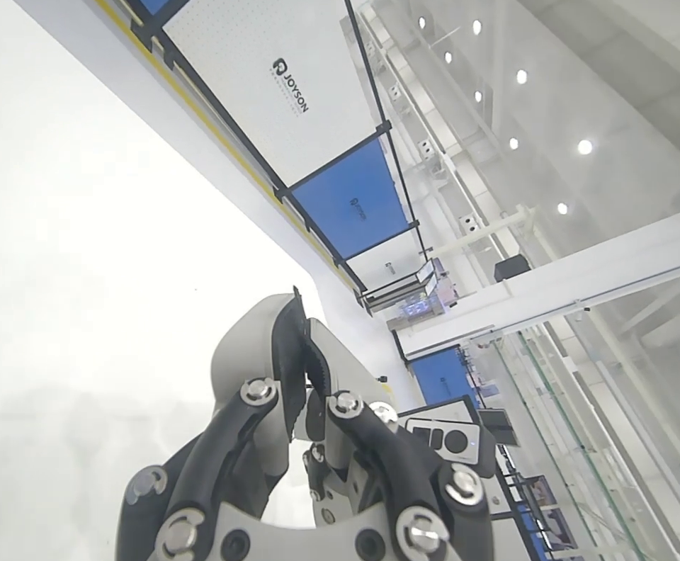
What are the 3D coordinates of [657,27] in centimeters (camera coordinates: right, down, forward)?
(264.8, -211.5, 311.0)

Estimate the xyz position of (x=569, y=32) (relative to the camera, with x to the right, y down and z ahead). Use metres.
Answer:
(2.414, -2.628, 3.965)

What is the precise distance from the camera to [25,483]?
0.14 meters

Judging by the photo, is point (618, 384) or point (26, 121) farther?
point (618, 384)

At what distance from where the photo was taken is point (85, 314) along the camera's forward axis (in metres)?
0.21

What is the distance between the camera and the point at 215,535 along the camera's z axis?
2.17 inches

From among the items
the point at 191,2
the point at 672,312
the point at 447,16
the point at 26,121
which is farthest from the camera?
the point at 447,16

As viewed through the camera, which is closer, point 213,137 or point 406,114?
point 213,137

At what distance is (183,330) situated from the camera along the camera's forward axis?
0.985 ft

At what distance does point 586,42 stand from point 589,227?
1.95 m

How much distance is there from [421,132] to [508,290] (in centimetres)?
290.3

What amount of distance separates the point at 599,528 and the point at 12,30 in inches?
254.15

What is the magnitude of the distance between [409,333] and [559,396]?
2.37 m

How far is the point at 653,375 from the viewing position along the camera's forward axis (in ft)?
13.31

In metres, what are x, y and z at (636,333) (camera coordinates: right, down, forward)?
(3.618, 0.678, 4.235)

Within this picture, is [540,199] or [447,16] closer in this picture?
[540,199]

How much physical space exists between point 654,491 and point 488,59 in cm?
599.6

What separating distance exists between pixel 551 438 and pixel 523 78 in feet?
15.79

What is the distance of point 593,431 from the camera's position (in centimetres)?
448.5

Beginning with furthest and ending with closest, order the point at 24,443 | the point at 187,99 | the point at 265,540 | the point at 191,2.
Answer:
the point at 187,99, the point at 191,2, the point at 24,443, the point at 265,540

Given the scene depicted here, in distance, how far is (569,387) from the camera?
4.73 meters

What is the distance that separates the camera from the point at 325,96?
7.524ft

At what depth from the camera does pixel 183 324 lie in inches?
11.96
